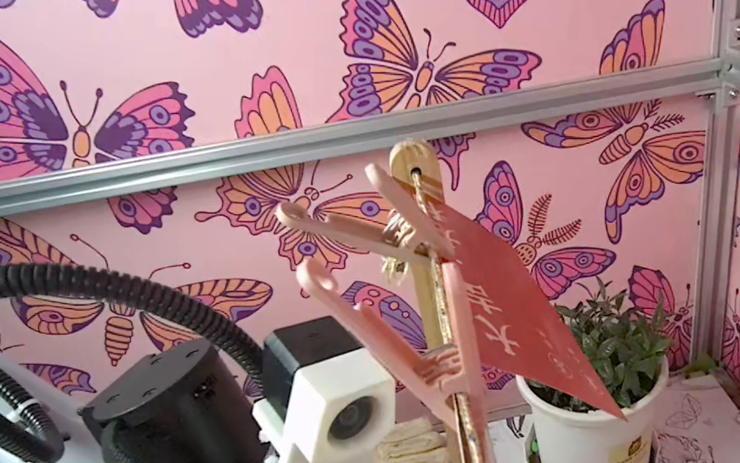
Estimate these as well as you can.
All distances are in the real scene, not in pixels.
How much is the distance from the point at (x=90, y=36) to the point at (x=502, y=180)?
=> 45.9 cm
Let me know the depth of the point at (x=651, y=394).
=> 53.3 cm
In terms of distance to the camera, which is greater: the point at (x=502, y=180) or the point at (x=116, y=345)?
=> the point at (x=116, y=345)
Tell me how much more distant the point at (x=99, y=341) is than the point at (x=559, y=50).
=> 16.6 cm
Give me the direct distance from the point at (x=559, y=50) to the point at (x=116, y=345).
=> 65.3 cm
Where along the depth axis is the point at (x=532, y=199), counting from the camera?
=> 71.1 cm
The point at (x=90, y=36) is how far from the camera?
=> 67.9 cm
